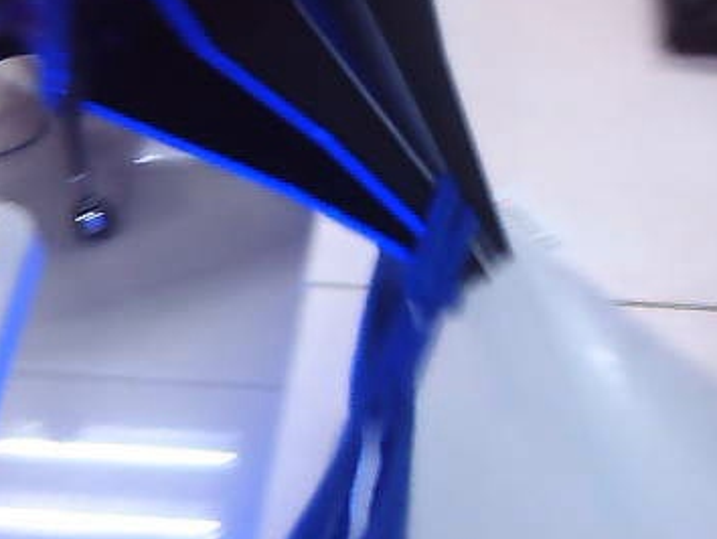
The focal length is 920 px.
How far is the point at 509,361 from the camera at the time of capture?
423mm

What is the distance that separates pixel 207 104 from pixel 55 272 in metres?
1.548

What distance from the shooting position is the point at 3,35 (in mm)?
156

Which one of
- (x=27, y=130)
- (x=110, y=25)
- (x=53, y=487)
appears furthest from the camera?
(x=27, y=130)

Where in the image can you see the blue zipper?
(367,509)

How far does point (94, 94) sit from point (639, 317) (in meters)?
0.324

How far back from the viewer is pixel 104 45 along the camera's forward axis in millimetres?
171

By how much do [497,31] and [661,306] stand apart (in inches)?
9.28

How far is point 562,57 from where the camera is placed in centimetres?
57.5

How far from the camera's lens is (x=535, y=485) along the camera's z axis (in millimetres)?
379

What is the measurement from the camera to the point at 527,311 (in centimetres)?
44.3

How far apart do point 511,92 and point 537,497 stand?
270 mm

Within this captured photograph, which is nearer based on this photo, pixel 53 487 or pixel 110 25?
pixel 110 25

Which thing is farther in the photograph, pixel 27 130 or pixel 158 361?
pixel 27 130

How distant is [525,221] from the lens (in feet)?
1.585

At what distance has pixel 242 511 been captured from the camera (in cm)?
131.2

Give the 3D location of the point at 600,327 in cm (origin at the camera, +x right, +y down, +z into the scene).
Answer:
(11.6, 2.7, 43.4)

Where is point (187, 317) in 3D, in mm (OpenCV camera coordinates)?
(-285, 81, 1565)
